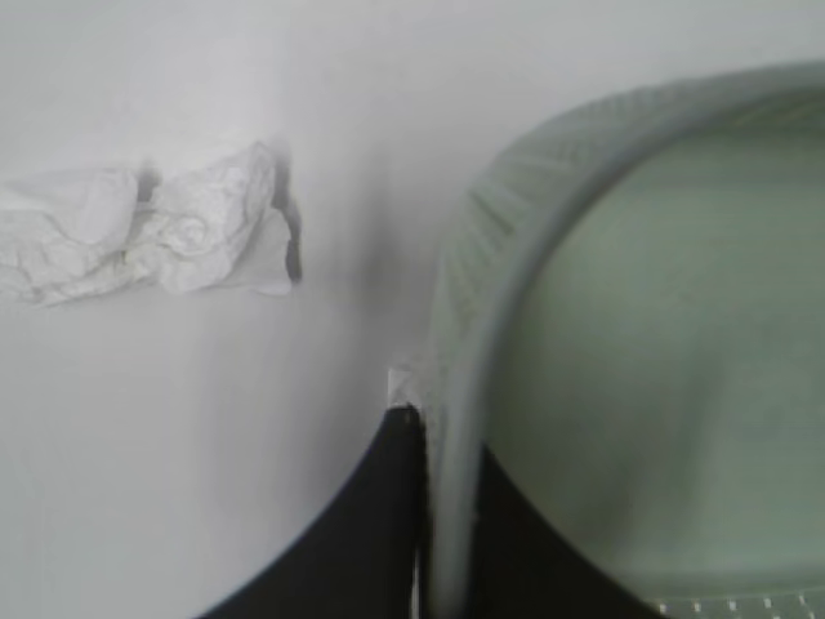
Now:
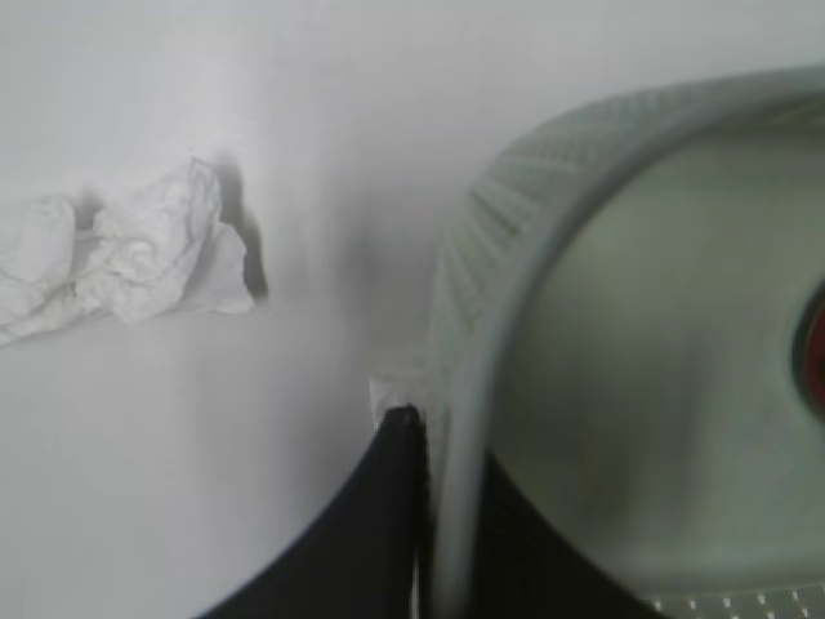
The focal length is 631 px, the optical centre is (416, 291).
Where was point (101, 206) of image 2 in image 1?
[158, 181]
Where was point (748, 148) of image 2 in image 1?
[772, 187]
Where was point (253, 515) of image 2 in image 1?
[265, 489]
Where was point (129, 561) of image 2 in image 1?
[143, 522]
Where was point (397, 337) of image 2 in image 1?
[420, 333]
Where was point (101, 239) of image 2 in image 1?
[154, 212]
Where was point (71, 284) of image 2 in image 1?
[123, 252]
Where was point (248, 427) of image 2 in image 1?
[270, 405]
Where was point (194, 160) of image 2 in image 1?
[257, 145]
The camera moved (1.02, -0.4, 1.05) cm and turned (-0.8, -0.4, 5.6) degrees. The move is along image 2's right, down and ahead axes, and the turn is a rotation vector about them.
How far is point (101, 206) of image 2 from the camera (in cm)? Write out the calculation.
Same point in image 1: (158, 181)
Lens distortion: small
With the camera's turn undone = (158, 181) rotated by (0.8, 0.4, -5.6) degrees = (153, 198)
Disparity in x = 153 − 101 = 52 px
Pixels from centre = 153 − 416 = -263 px
Depth = (focal length × move right − pixels from centre × move ahead) ÷ disparity = (631 × 1.02 − (-263) × 1.05) ÷ 52 = (643.62 − (-276.15)) ÷ 52 = 919.77 ÷ 52 = 17.7 cm
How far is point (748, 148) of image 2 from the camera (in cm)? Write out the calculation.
Same point in image 1: (772, 187)
Lens distortion: small
With the camera's turn undone = (772, 187) rotated by (0.8, 0.4, -5.6) degrees = (766, 143)
Disparity in x = 766 − 748 = 18 px
Pixels from centre = 766 − 416 = 350 px
Depth = (focal length × move right − pixels from centre × move ahead) ÷ disparity = (631 × 1.02 − 350 × 1.05) ÷ 18 = (643.62 − 367.5) ÷ 18 = 276.12 ÷ 18 = 15.3 cm
